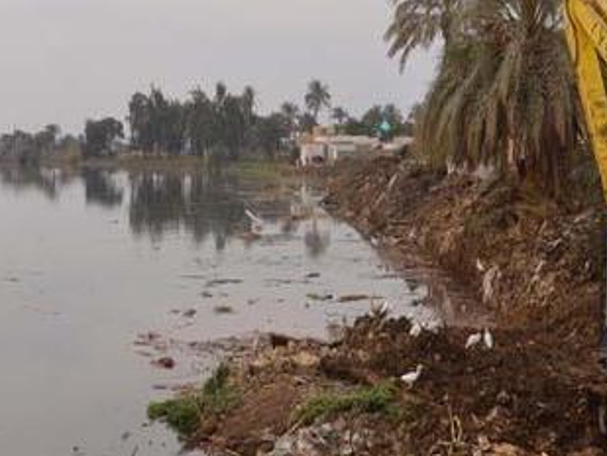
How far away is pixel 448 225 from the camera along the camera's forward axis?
29.4m

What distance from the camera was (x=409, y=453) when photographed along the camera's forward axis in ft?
34.1

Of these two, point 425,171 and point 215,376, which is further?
point 425,171

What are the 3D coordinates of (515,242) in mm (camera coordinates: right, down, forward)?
(4002, 279, 21739)

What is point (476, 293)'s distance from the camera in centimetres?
2219

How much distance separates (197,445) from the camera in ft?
39.6

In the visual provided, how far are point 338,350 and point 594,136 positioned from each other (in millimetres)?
4964

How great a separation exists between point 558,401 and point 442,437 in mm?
1246

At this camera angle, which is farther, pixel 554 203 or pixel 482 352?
pixel 554 203

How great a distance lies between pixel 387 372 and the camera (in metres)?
13.1

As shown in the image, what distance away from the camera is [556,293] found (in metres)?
16.9

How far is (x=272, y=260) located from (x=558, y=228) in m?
12.6

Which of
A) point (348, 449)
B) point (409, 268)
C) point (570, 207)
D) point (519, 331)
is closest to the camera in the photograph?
point (348, 449)

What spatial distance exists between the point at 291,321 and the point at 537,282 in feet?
15.2

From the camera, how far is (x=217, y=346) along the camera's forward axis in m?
18.0

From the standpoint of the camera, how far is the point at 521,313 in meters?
17.5

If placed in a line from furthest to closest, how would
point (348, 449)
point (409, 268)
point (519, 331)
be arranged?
1. point (409, 268)
2. point (519, 331)
3. point (348, 449)

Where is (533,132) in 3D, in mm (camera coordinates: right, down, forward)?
(4193, -1738, 20984)

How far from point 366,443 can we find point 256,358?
482 centimetres

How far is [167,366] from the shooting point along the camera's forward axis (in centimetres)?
1652

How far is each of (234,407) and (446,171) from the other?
26.3 m

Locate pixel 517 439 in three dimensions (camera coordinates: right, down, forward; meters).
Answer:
(1.85, 1.83, 10.00)

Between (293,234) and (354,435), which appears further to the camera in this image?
(293,234)
